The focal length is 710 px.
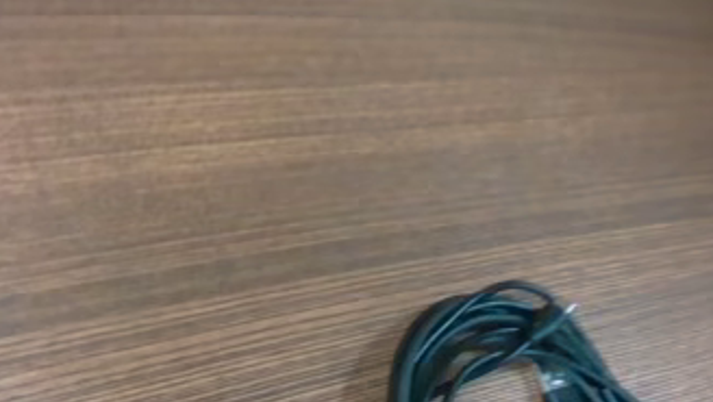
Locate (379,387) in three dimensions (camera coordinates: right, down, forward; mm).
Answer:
(8, 67, 248)

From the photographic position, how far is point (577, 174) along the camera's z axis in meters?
0.345

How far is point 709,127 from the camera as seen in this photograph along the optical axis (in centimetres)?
40.5

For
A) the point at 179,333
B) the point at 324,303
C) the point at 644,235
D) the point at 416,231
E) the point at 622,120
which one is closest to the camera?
the point at 179,333

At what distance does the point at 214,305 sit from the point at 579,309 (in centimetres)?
15.5

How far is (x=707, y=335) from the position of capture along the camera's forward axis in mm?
313

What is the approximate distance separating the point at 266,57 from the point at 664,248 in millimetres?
207

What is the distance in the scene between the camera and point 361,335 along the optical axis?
0.257 m

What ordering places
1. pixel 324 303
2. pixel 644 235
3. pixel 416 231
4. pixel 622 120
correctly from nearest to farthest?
pixel 324 303, pixel 416 231, pixel 644 235, pixel 622 120

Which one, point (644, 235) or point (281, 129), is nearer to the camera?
point (281, 129)

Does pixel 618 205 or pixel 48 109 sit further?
pixel 618 205

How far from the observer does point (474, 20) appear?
38.7cm

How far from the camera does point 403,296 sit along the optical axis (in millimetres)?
273

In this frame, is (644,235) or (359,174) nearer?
(359,174)

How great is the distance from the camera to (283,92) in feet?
1.028

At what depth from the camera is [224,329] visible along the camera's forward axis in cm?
24.2

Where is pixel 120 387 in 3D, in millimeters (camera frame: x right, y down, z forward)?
(-75, 60, 220)

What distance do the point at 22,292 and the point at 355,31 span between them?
0.198 meters

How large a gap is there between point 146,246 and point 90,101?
6.8cm

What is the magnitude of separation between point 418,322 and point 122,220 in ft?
0.371

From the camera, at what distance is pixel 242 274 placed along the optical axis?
256mm

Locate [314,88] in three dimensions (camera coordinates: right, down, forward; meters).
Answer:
(-0.019, -0.050, 0.321)

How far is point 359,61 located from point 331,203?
3.33 inches
